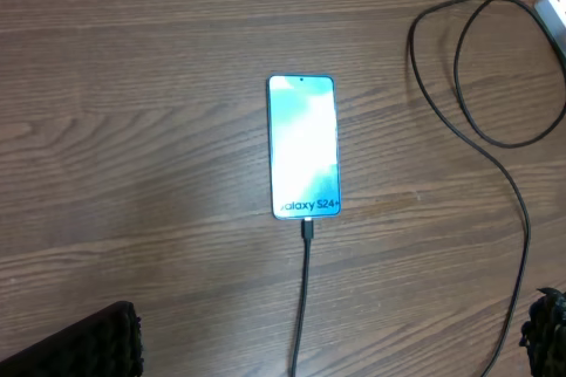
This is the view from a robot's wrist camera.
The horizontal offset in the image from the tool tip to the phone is 0.9 inches to the left.
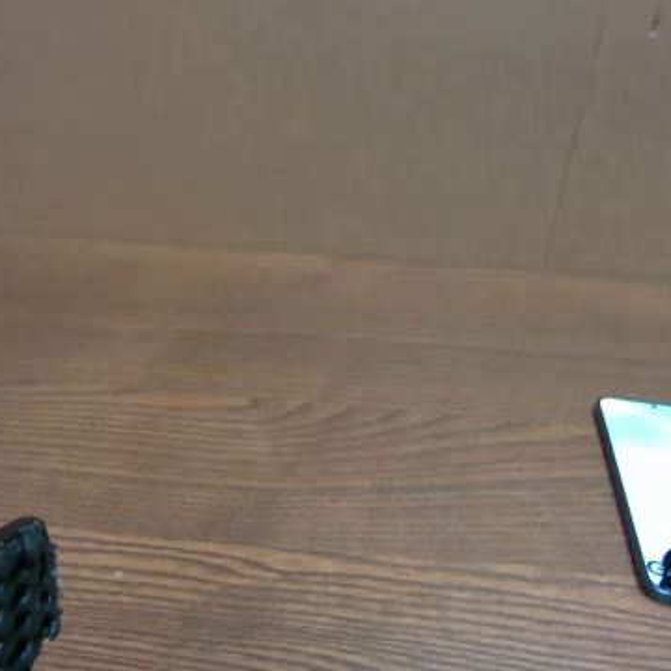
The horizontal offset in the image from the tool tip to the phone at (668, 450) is 7.7 inches to the right.
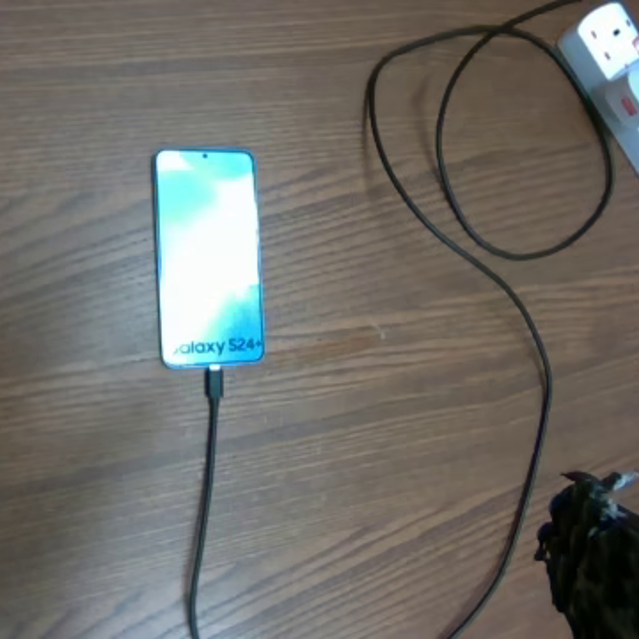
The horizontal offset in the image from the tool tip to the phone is 0.9 inches to the left.
